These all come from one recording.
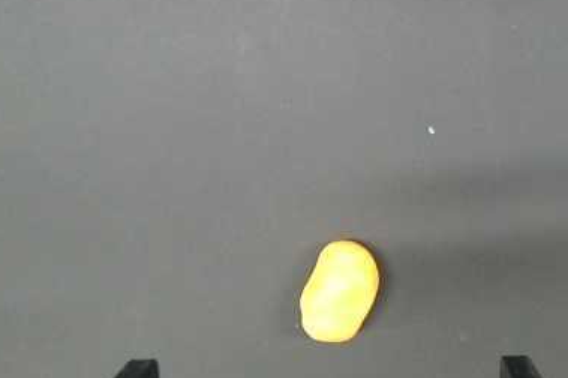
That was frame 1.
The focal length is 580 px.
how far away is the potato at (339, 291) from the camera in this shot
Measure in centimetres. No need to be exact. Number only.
50
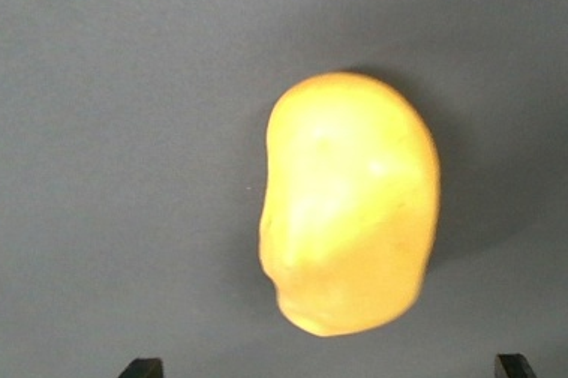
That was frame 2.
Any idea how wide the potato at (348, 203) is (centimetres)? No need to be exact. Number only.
6
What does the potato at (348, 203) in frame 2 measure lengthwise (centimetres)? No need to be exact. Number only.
9
